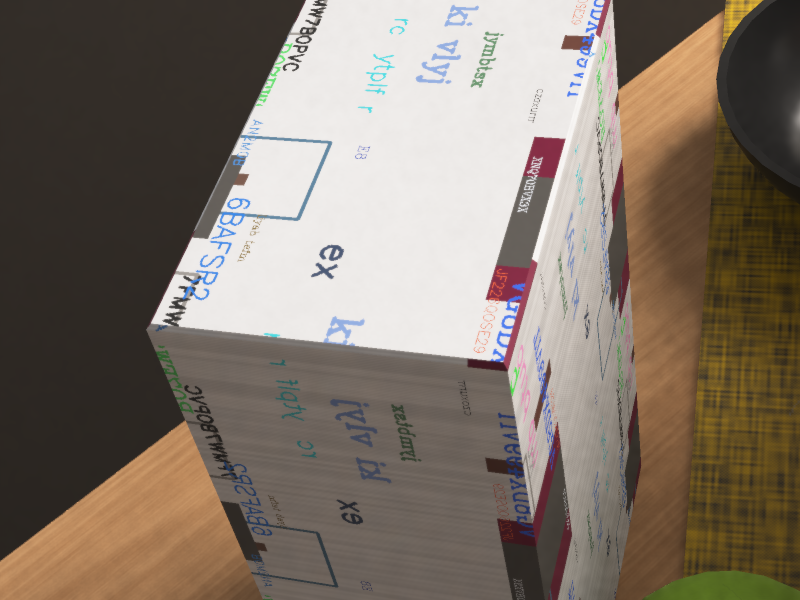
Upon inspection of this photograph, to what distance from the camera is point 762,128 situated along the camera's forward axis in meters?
0.47

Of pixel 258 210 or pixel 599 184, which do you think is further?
pixel 599 184

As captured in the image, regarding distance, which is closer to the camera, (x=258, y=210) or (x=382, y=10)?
(x=258, y=210)

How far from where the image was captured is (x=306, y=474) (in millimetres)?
272

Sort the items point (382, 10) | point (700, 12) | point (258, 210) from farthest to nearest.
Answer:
point (700, 12)
point (382, 10)
point (258, 210)

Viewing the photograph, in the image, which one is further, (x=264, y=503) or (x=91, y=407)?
(x=91, y=407)

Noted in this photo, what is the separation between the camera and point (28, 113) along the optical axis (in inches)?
25.14

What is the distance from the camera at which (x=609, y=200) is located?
312 mm

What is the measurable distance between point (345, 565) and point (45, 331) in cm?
44.4

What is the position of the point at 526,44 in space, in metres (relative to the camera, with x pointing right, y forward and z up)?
(0.024, 0.284, 0.049)

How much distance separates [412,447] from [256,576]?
0.225 ft

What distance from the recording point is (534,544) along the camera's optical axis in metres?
0.27

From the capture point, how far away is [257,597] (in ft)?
1.31

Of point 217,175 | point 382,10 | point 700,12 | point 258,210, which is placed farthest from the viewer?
point 700,12

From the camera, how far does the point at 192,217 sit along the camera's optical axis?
73.6 centimetres

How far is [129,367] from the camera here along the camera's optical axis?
75.9 centimetres

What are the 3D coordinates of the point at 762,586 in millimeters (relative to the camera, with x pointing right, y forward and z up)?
(78, 321, -62)

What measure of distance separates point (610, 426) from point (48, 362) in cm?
43.4

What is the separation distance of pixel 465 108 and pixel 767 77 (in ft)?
0.76

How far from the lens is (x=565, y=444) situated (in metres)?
0.29

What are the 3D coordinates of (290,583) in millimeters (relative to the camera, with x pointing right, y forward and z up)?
(-23, 306, -58)

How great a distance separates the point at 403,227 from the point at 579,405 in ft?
0.22

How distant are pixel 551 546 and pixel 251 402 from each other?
6.8 centimetres
